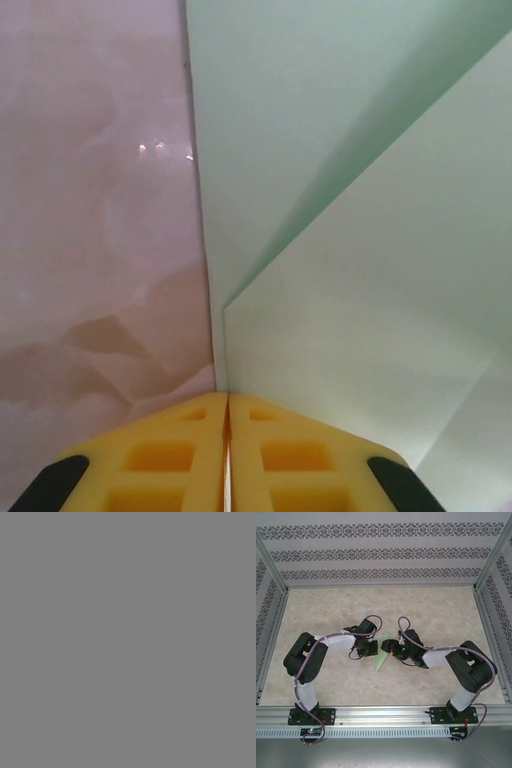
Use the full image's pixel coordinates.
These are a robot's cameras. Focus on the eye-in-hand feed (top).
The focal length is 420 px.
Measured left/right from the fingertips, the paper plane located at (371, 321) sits 0.034 m to the right.
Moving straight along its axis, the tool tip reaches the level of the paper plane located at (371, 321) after 0.015 m.
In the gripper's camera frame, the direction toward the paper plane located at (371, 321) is up.
